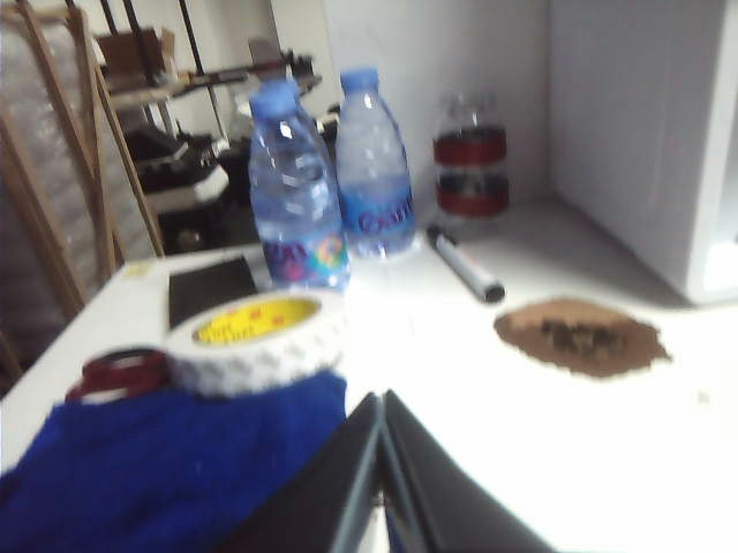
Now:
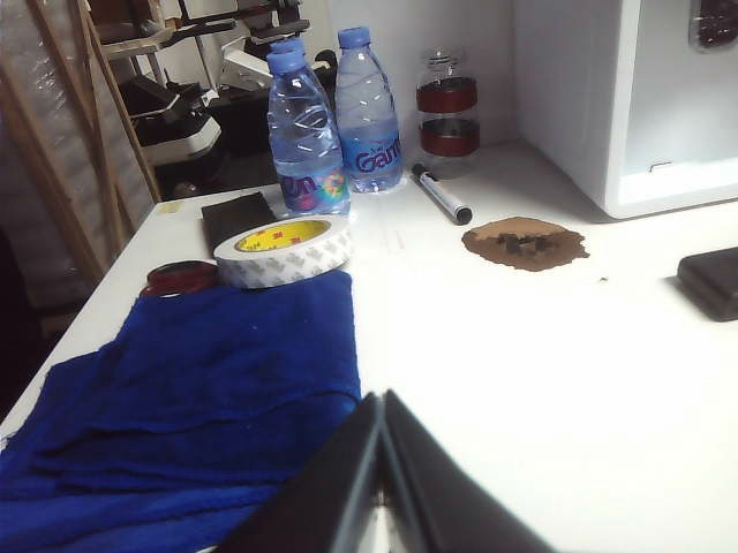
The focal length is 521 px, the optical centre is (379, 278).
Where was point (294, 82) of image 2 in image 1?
[283, 129]
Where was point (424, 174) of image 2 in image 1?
[442, 237]
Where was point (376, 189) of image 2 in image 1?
[383, 255]
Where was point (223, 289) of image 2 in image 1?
[170, 395]
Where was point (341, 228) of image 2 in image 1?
[336, 310]
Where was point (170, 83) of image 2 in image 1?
[180, 133]
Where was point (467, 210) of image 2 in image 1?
[499, 288]
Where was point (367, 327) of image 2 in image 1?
hidden
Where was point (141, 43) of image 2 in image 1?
[151, 92]
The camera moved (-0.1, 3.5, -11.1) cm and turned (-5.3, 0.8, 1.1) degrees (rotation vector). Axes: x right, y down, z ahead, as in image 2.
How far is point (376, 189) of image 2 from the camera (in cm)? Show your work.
Same point in image 1: (383, 255)
Lens distortion: small
Without the rotation = (383, 255) rotated by (5.3, -0.8, -1.1) degrees = (375, 206)
Parallax in y = 206 - 189 = 17 px
Pixels from centre = 206 - 278 = -72 px
Depth = (focal length * move down - pixels from centre * move ahead) / parallax = (521 * 3.5 - (-72) * (-11.1)) / 17 = (1823.5 - 799.2) / 17 = 1024.3 / 17 = 60.3 cm
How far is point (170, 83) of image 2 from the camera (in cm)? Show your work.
Same point in image 1: (180, 133)
Lens distortion: small
Without the rotation = (180, 133) rotated by (5.3, -0.8, -1.1) degrees = (162, 83)
Parallax in x = 162 - 170 = -8 px, too small to triangulate
Depth ~ 293.3 cm
